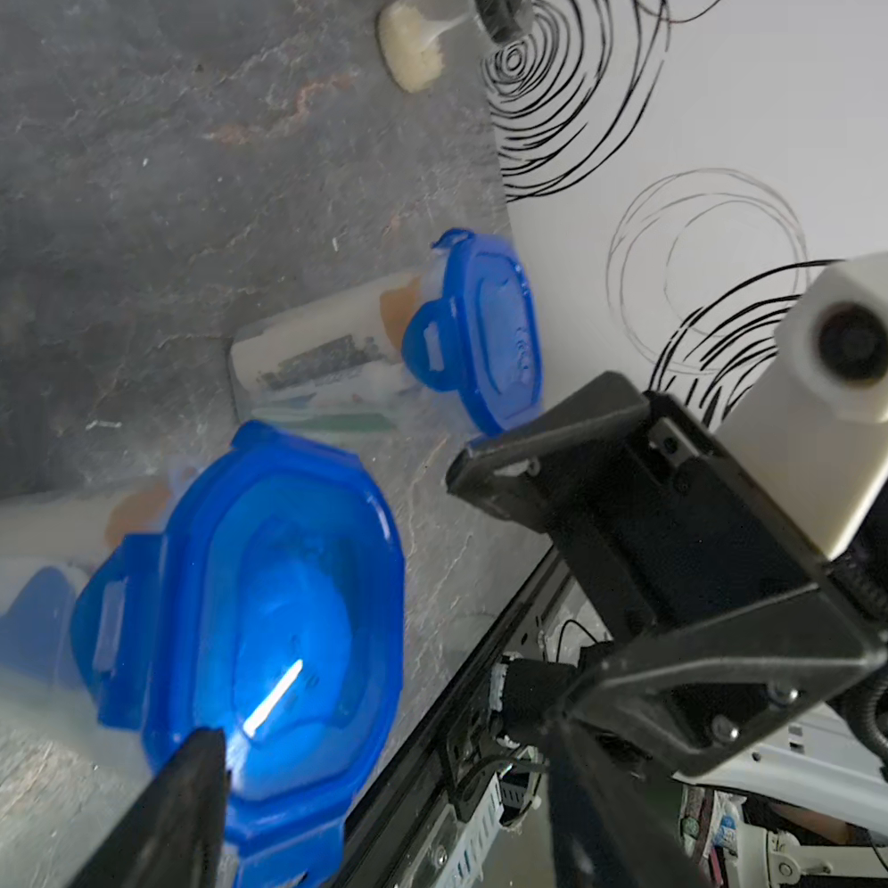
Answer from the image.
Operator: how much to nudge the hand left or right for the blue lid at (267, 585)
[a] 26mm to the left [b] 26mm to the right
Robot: a
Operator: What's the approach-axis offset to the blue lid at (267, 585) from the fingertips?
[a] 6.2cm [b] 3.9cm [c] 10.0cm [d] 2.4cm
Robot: b
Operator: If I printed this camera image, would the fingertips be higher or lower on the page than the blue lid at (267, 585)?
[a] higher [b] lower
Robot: b
